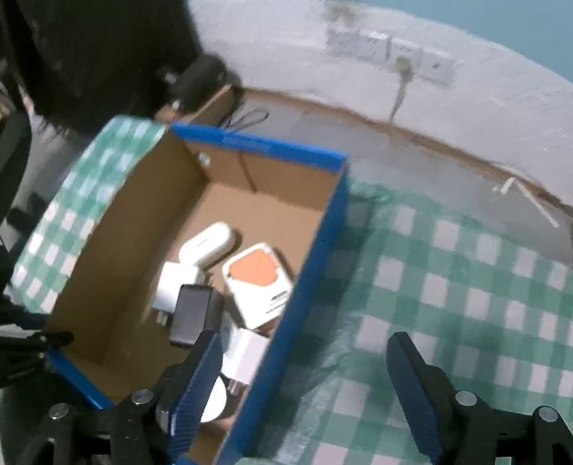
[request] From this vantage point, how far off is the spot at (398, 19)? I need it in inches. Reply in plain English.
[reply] Roughly 22.7 in from the viewpoint.
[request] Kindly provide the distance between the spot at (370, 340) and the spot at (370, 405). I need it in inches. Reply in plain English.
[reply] Close to 2.7 in.
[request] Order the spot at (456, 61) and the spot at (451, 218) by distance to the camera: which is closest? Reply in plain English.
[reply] The spot at (451, 218).
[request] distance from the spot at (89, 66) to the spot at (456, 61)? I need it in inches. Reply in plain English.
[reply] Close to 38.1 in.
